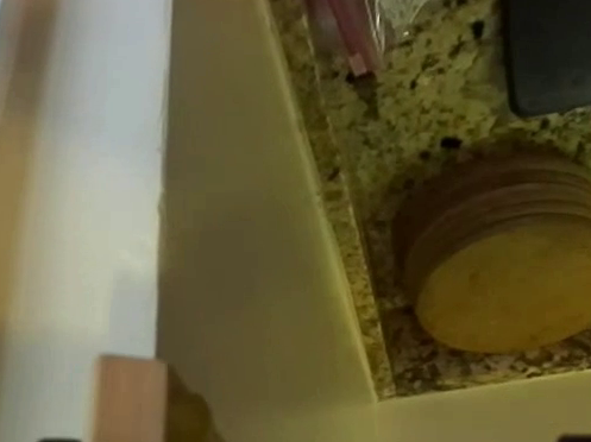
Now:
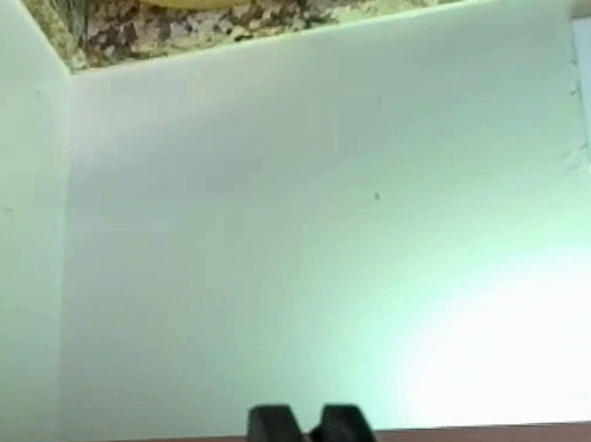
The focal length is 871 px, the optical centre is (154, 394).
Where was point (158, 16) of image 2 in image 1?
[457, 357]
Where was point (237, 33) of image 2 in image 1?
[530, 371]
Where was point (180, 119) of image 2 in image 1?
[485, 437]
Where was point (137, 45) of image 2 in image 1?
[442, 380]
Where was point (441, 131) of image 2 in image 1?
out of view
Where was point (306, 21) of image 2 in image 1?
out of view
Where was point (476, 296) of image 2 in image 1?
out of view
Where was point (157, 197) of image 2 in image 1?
out of view
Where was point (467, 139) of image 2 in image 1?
out of view
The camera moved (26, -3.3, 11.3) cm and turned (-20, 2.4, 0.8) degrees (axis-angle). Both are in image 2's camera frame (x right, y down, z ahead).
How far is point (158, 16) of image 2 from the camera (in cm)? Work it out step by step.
In image 1: (457, 357)
Lens distortion: small
Corrected for the turn = (457, 357) rotated by (20, -2.4, -0.8) degrees = (436, 33)
Parallax in x = 436 - 158 = 278 px
Pixels from centre = 436 - 154 = 282 px
Depth = (focal length * move right - pixels from centre * move ahead) / parallax = (871 * 26 - 282 * 11.3) / 278 = (22646 - 3186.6) / 278 = 19459.4 / 278 = 70.0 cm
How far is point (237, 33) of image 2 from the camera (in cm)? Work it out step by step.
In image 1: (530, 371)
Lens distortion: small
Corrected for the turn = (530, 371) rotated by (20, -2.4, -0.8) degrees = (511, 48)
Parallax in x = 511 - 237 = 274 px
Pixels from centre = 511 - 154 = 357 px
Depth = (focal length * move right - pixels from centre * move ahead) / parallax = (871 * 26 - 357 * 11.3) / 274 = (22646 - 4034.1) / 274 = 18611.9 / 274 = 67.9 cm
